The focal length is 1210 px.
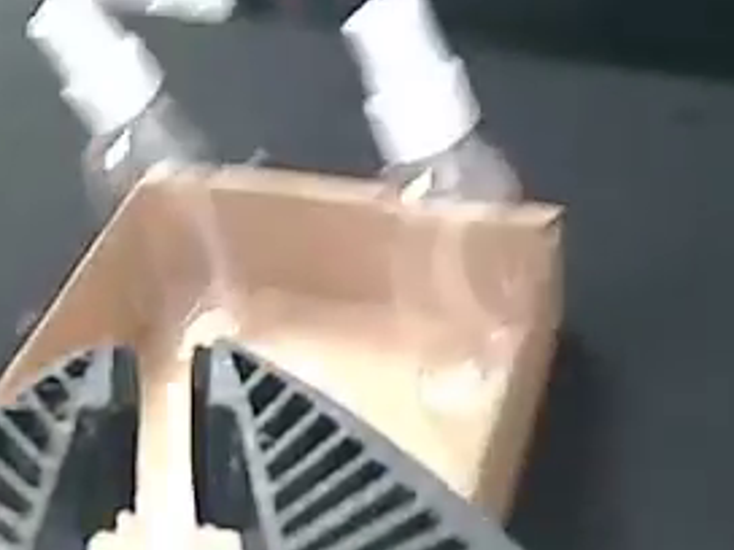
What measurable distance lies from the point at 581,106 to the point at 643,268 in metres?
0.082

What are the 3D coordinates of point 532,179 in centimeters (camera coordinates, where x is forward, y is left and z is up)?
(45.3, -6.1, 3.5)

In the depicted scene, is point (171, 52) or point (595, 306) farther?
point (171, 52)

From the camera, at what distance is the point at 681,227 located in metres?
0.427

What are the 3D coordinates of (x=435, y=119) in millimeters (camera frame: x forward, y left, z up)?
(332, -19, 42)

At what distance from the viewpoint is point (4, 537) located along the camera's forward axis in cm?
9.9

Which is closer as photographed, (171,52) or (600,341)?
(600,341)

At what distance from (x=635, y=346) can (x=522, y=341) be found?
0.047 m

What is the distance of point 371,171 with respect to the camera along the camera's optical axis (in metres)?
0.476

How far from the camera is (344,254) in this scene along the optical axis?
1.354 ft

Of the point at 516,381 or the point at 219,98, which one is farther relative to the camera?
the point at 219,98

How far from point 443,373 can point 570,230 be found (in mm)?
77

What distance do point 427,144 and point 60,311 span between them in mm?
138

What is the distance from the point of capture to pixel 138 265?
16.82 inches

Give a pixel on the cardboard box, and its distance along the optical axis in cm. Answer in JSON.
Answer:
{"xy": [300, 289], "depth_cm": 43.3}

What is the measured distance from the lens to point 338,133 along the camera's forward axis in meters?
0.494

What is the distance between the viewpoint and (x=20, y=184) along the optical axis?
0.508 metres

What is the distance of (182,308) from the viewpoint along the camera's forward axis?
43.9 cm
